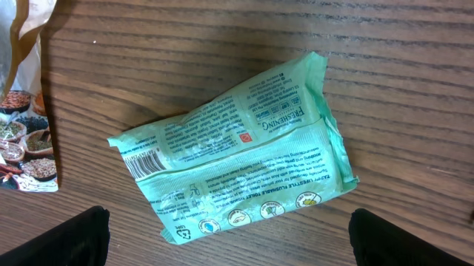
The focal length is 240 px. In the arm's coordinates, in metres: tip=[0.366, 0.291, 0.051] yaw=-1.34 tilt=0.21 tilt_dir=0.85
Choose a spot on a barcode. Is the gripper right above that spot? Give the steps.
Barcode: pixel (144, 165)
Where the gripper would land: (242, 183)
Error right in the picture ~ -0.055 m
Error up in the picture ~ 0.007 m
Picture right, in the arm's axes = (cos(yaw), sin(yaw)) = (cos(-1.34), sin(-1.34)) = (0.229, -0.973)
Picture up, in the arm's axes = (-sin(yaw), cos(yaw)) = (0.973, 0.229)
Move = error right * picture right + error up * picture up = -0.055 * (0.229, -0.973) + 0.007 * (0.973, 0.229) = (-0.006, 0.055) m
Target = tip + move = (0.366, 0.291) + (-0.006, 0.055) = (0.360, 0.346) m
Distance to move = sqrt((-0.006)**2 + 0.055**2) = 0.055 m
Lined up (within 0.02 m)? 0.055 >= 0.02, so no
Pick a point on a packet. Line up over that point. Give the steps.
Packet: pixel (239, 162)
Where the gripper would land: (242, 183)
Error right in the picture ~ -0.001 m
Error up in the picture ~ 0.012 m
Picture right, in the arm's axes = (cos(yaw), sin(yaw)) = (cos(-1.34), sin(-1.34)) = (0.229, -0.973)
Picture up, in the arm's axes = (-sin(yaw), cos(yaw)) = (0.973, 0.229)
Move = error right * picture right + error up * picture up = -0.001 * (0.229, -0.973) + 0.012 * (0.973, 0.229) = (0.011, 0.004) m
Target = tip + move = (0.366, 0.291) + (0.011, 0.004) = (0.377, 0.295) m
Distance to move = sqrt(0.011**2 + 0.004**2) = 0.012 m
Lined up before the move (within 0.02 m)? 0.012 < 0.02, so yes
